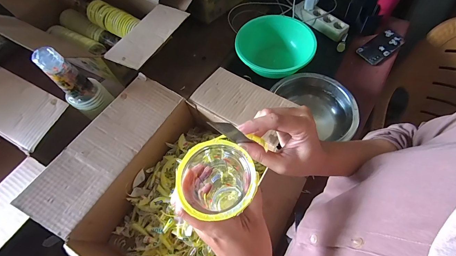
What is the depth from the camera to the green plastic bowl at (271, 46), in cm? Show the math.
Edge pixels: (234, 46), (317, 46)
Physical span across the line of sight: about 25.2 cm
Span in pixels = 317 - 234 = 83 px
Focal length: about 240 px
Depth = focal length * physical span / span in pixels = 240 * 25.2 / 83 = 72.9 cm
